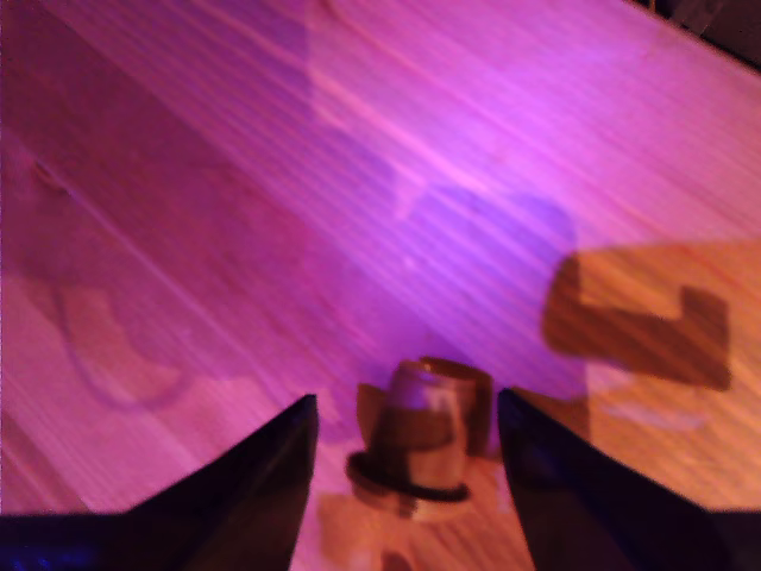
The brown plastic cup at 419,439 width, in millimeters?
23 mm
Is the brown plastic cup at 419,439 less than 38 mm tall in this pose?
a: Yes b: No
a
